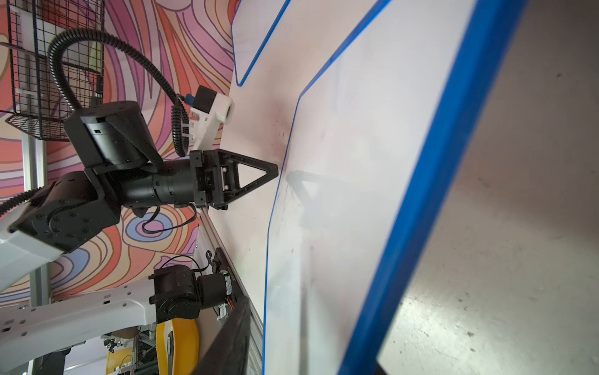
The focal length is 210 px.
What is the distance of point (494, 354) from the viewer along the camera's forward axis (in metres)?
0.141

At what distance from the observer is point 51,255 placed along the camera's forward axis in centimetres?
23.4

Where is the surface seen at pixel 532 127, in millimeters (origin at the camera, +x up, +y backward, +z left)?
(36, -134, -155)

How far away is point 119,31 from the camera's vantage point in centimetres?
45.8

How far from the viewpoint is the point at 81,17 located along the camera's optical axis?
0.401m

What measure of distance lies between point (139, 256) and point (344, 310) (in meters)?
0.673

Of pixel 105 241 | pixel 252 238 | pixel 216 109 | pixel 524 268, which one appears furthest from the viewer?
pixel 105 241

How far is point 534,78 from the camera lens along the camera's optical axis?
0.135 meters

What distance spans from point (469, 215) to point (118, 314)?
482 mm

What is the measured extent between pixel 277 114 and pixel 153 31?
0.386 meters

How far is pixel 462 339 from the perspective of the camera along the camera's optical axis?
0.510 feet

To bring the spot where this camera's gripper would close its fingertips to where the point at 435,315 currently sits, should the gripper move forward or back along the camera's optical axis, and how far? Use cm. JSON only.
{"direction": "forward", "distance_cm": 7.4}

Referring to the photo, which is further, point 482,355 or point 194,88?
point 194,88

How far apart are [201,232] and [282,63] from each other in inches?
20.94

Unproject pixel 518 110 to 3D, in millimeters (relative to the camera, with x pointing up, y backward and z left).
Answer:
(48, -139, -152)

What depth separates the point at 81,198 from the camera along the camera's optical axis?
0.233 metres

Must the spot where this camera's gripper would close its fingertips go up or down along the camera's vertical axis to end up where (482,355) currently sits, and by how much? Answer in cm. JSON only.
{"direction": "down", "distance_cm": 5.8}

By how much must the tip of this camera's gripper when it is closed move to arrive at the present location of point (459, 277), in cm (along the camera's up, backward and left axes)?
(-1.3, -6.4, -12.8)

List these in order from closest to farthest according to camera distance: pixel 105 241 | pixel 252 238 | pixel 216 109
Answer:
pixel 216 109, pixel 252 238, pixel 105 241

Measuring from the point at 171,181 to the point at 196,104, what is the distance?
97 millimetres

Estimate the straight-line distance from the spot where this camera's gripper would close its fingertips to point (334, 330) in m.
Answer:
0.025

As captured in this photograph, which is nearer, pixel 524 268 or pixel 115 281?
pixel 524 268

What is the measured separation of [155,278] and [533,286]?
0.495 m

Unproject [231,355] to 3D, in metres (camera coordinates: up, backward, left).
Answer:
(-0.048, -0.064, 0.018)

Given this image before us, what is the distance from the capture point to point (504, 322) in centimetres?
13.9

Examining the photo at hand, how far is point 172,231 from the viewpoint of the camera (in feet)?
2.227
